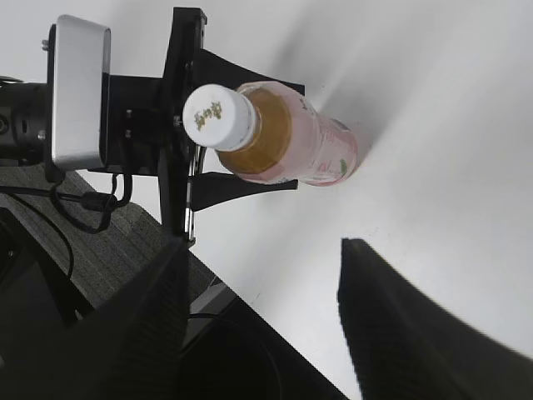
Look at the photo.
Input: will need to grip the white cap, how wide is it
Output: 0.039 metres
